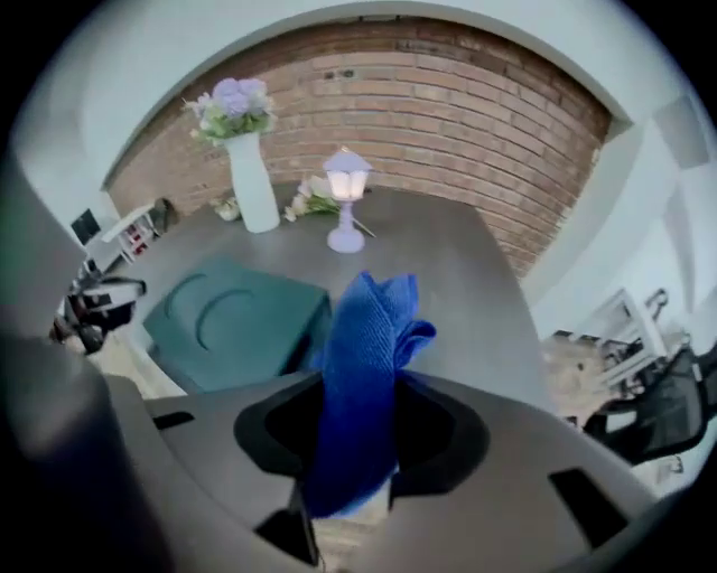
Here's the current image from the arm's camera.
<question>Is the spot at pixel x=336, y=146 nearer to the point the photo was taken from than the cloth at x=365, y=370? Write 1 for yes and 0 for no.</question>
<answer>0</answer>
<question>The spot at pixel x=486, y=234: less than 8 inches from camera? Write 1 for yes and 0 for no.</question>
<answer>0</answer>
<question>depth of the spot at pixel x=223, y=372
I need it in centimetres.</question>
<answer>Depth: 11.7 centimetres.</answer>
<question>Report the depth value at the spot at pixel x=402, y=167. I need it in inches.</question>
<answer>Looks like 22.2 inches.</answer>
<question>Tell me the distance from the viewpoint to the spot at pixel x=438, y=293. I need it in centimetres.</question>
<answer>Looks like 28.0 centimetres.</answer>
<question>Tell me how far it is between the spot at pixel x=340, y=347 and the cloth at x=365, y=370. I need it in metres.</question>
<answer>It comes to 0.018 metres.</answer>
